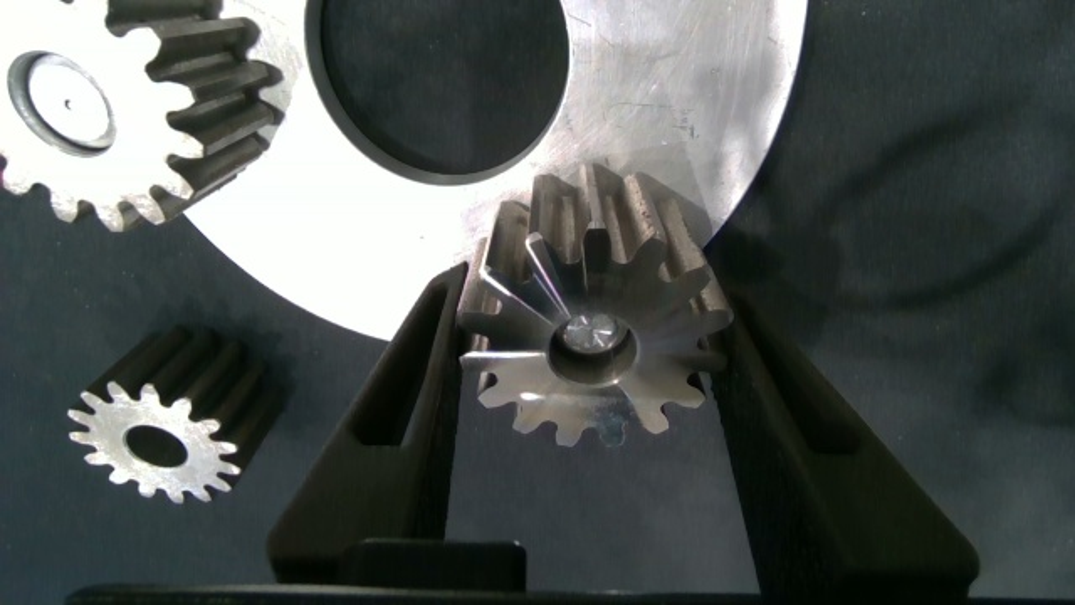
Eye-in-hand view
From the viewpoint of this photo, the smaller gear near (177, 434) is 0.14 m away.
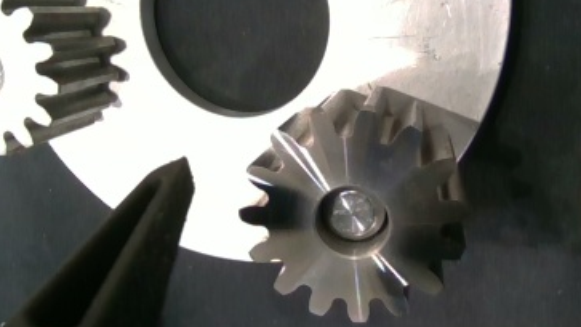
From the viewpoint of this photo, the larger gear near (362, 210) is 0.11 m away.
